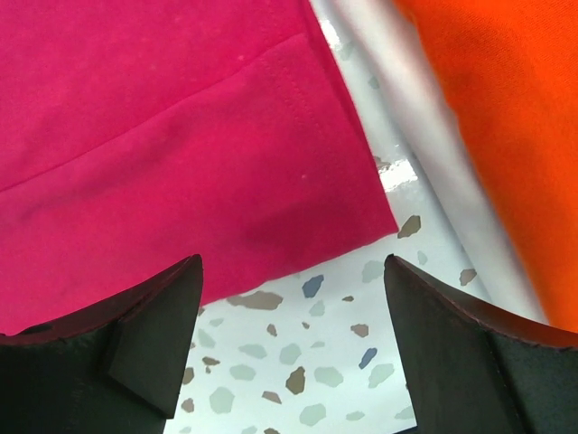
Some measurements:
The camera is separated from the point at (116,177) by 17.9 cm.
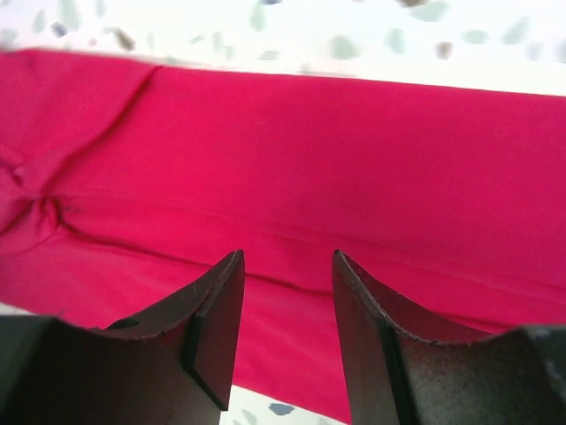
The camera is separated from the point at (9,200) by 25.3 cm.
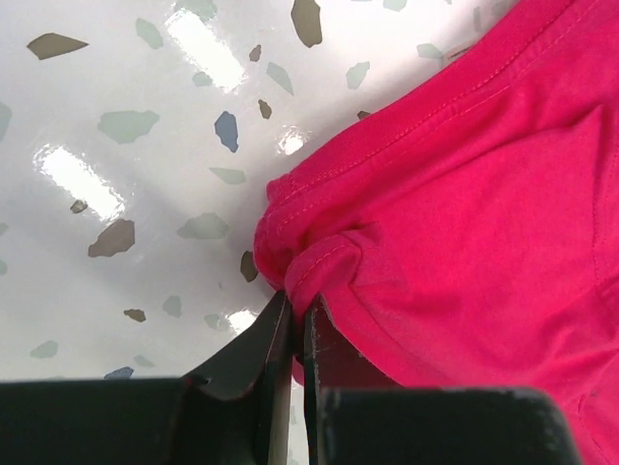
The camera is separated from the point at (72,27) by 14.2 cm.
